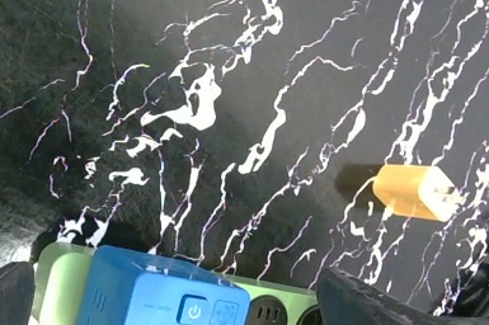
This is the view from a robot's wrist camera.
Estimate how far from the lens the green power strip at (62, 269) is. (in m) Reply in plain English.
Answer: The green power strip at (62, 269) is at a depth of 0.249m.
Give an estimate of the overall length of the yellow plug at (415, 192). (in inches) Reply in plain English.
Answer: In real life, the yellow plug at (415, 192) is about 2.4in long.
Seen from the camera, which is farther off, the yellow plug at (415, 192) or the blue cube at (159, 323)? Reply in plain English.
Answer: Between the yellow plug at (415, 192) and the blue cube at (159, 323), the more distant from the lens is the yellow plug.
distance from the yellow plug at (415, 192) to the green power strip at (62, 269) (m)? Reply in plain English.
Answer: distance from the yellow plug at (415, 192) to the green power strip at (62, 269) is roughly 0.245m
